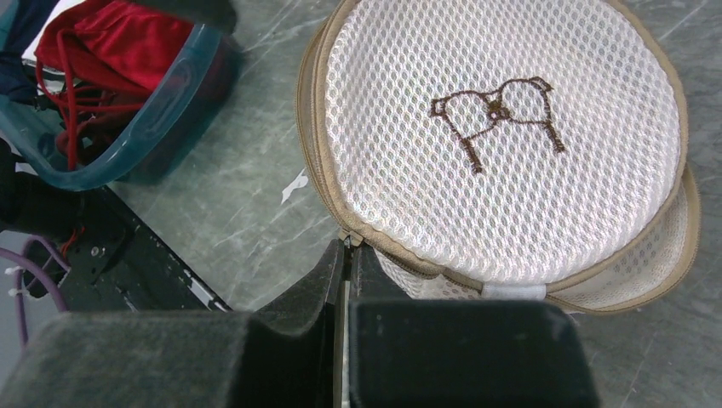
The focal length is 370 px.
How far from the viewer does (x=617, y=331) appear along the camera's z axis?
0.225 m

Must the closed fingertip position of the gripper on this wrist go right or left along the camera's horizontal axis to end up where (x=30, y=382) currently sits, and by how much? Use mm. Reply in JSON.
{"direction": "left", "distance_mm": 22}

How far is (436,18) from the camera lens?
169mm

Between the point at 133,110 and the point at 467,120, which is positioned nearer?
the point at 467,120

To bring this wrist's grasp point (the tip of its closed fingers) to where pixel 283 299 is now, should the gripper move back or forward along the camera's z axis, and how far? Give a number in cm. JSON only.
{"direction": "back", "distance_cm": 6.2}

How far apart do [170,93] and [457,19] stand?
10.11 inches

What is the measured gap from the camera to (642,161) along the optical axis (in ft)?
0.486

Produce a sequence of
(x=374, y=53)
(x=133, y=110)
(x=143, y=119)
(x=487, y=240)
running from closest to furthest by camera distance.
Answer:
1. (x=487, y=240)
2. (x=374, y=53)
3. (x=143, y=119)
4. (x=133, y=110)

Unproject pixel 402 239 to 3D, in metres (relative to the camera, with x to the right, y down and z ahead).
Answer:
(0.013, 0.013, 0.135)

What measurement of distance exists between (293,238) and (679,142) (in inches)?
10.47

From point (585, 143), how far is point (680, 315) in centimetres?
14.8

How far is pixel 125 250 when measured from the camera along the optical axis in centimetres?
39.1

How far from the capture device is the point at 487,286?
13.6 cm

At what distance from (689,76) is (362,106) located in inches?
9.74

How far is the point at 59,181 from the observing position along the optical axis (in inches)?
12.90

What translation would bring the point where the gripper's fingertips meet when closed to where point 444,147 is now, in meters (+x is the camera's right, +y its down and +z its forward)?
(0.037, -0.041, 0.002)

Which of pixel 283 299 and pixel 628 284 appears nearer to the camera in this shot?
pixel 283 299

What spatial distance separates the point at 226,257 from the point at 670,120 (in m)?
0.332

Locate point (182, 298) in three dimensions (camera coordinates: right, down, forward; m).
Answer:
(-0.175, 0.091, 0.347)

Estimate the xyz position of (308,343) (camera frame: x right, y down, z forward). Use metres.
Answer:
(-0.007, 0.018, 0.046)

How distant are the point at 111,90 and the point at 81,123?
4.5cm

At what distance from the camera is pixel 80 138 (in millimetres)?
343

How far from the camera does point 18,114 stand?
407 millimetres

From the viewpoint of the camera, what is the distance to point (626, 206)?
0.143 metres

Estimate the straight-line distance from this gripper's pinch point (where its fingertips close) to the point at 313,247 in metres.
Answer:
0.171

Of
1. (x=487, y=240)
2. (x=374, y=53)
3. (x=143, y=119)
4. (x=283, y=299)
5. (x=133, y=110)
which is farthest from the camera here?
(x=133, y=110)

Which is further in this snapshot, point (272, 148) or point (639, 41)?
point (272, 148)
